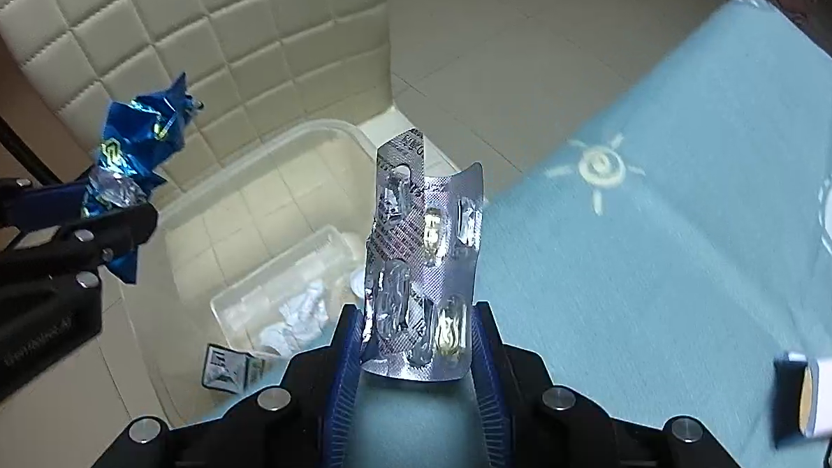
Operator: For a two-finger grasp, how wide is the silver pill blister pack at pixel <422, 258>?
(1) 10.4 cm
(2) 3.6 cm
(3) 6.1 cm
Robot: (2) 3.6 cm
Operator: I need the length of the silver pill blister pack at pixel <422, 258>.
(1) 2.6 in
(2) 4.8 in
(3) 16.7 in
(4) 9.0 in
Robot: (1) 2.6 in
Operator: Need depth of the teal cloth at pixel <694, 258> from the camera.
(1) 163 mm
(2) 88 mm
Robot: (1) 163 mm
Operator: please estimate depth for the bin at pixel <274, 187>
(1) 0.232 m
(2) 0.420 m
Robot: (2) 0.420 m
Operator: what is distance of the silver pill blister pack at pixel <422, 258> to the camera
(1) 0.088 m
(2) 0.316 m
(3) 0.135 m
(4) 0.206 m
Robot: (3) 0.135 m
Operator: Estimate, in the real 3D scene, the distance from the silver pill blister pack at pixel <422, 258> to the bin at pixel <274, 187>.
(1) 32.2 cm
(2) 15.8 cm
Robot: (1) 32.2 cm
